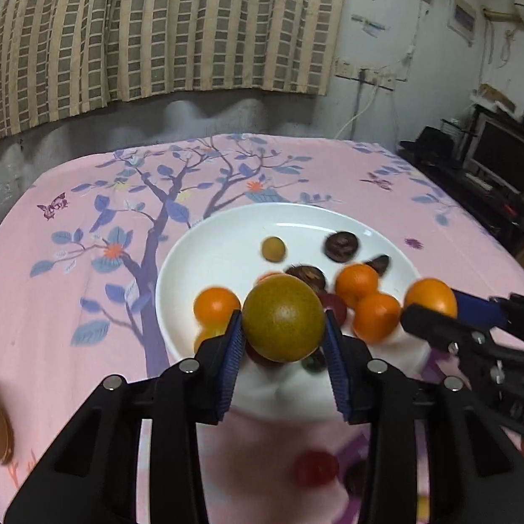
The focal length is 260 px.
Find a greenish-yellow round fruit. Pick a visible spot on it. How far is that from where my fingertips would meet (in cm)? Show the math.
Where the fingertips would meet: pixel (282, 321), depth ≈ 13.1 cm
Greenish-yellow round fruit: pixel (283, 317), depth ≈ 11.6 cm
Ahead = object depth - fingertip depth = 11.6 - 13.1 = -1.5 cm
Right of the fingertips ≈ 0.0 cm
Down from the fingertips ≈ -0.6 cm
Distance = sqrt(ahead^2 + right^2 + down^2) = sqrt((-1.5)^2 + 0.0^2 + (-0.6)^2) = 1.6 cm
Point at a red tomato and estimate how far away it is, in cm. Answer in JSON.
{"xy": [314, 467], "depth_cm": 12.1}
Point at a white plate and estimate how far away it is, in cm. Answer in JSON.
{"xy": [219, 251], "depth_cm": 27.3}
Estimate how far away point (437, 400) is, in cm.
6.0
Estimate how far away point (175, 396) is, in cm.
6.1
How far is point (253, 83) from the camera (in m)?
0.80
